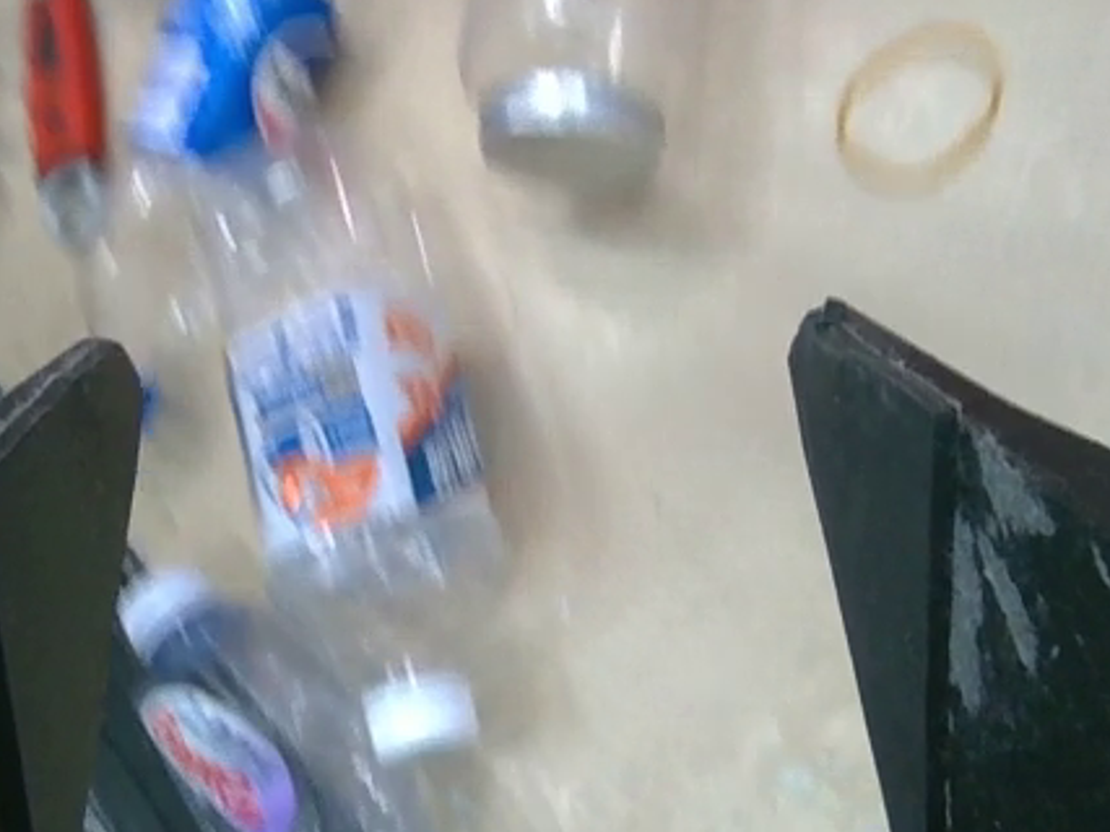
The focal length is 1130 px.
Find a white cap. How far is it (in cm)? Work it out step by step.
Position in the image: (419, 708)
Edges: (367, 728), (473, 702)
Size in the image = √((473 - 367)² + (728 - 702)²) = 109 px
Actual size ≈ 3.1 cm
Depth = focal length · actual size / size in the image = 1130 · 3.1 / 109 = 32.1 cm
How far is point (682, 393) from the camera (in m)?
0.386
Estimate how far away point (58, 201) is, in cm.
52.2
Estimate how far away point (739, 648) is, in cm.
33.6
